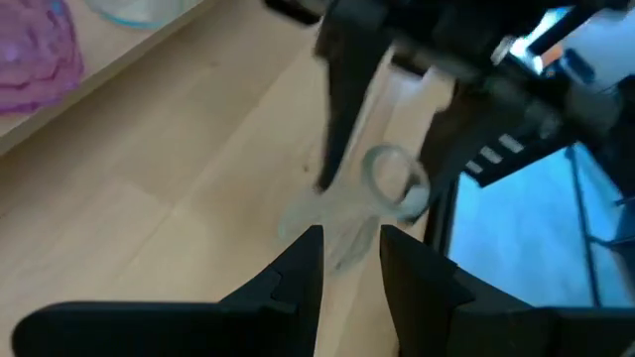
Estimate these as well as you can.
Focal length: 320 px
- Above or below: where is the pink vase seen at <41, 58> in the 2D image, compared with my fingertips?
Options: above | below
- above
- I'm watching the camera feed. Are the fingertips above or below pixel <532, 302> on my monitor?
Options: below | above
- above
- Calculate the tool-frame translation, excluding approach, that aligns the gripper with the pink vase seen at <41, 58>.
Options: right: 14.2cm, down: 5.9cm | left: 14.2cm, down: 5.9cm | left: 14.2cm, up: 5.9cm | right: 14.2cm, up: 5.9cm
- left: 14.2cm, up: 5.9cm
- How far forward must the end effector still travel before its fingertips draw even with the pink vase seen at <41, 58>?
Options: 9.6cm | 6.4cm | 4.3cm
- 6.4cm
